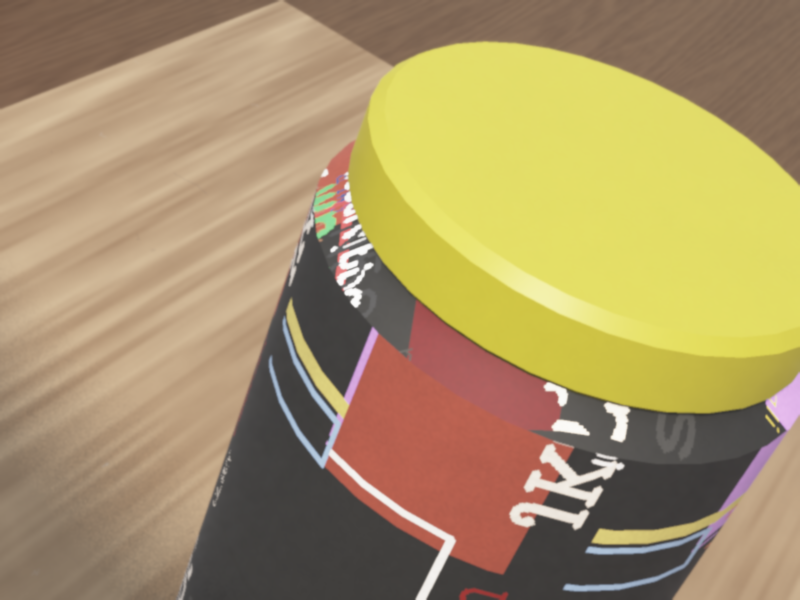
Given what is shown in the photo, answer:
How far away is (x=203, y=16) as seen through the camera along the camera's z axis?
2.017 m

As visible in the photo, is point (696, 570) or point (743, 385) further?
point (696, 570)

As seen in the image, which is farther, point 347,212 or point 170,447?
point 170,447

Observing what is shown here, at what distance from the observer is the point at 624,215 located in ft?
0.669

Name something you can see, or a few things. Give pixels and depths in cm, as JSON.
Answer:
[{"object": "jar", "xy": [514, 346], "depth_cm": 18.7}]

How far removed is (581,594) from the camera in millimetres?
211

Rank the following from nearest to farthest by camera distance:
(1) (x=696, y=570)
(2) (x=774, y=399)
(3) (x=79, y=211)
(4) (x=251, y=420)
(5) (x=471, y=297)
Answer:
(5) (x=471, y=297) → (2) (x=774, y=399) → (4) (x=251, y=420) → (1) (x=696, y=570) → (3) (x=79, y=211)

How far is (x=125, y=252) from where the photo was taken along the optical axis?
0.404 metres

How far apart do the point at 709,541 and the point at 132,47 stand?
5.762ft

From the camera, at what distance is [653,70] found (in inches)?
94.02

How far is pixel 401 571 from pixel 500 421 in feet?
0.118

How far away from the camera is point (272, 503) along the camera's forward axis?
22.6 centimetres

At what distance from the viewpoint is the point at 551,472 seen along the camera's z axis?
193 mm

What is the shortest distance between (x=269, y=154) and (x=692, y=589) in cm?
20.8

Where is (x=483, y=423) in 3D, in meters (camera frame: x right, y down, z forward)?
(0.012, 0.018, 0.191)

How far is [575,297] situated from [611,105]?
0.200 feet

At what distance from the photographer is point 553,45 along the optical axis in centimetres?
233.5

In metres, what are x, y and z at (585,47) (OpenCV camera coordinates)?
(0.327, -0.445, 2.372)
